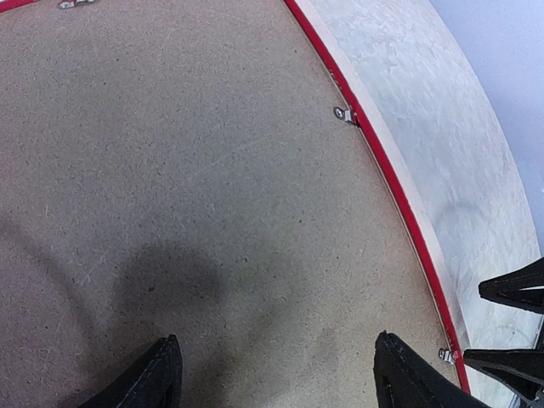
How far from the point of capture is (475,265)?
238 mm

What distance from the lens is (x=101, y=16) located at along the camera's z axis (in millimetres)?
110

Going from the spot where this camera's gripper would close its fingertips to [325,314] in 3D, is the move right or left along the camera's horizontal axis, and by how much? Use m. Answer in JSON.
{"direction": "right", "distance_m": 0.023}

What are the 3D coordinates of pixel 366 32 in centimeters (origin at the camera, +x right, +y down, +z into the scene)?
(8.8, -16.1, 24.0)

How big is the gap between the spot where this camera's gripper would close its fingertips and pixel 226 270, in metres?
0.038

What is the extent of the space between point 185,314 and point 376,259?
4.10 inches

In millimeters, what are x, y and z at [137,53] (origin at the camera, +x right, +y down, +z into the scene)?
(-62, -69, 116)

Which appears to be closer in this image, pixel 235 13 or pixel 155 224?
pixel 155 224

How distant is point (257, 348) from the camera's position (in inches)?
4.44

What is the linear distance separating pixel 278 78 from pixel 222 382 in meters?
0.147

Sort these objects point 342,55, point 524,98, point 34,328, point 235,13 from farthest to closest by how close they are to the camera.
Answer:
point 524,98
point 342,55
point 235,13
point 34,328

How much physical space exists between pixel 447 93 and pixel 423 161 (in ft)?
0.493

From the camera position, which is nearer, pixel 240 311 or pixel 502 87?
pixel 240 311

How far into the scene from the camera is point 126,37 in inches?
4.51

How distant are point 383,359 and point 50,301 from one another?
114 millimetres

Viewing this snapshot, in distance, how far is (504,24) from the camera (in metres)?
0.373

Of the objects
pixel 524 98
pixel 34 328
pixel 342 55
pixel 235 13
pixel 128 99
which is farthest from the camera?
pixel 524 98

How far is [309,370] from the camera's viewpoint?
0.397 feet

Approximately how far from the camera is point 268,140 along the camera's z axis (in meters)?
0.139

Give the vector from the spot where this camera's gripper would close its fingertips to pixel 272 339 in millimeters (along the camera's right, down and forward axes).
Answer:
(-1, 5, 22)

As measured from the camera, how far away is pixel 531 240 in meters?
0.375

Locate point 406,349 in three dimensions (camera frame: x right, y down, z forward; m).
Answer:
(0.040, 0.043, 0.076)

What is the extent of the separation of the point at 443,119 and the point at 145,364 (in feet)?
1.056

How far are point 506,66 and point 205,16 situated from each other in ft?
1.838

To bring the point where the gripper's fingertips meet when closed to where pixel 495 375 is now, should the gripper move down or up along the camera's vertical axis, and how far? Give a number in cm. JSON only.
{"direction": "down", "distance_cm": 6.1}

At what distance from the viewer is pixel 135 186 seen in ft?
0.344
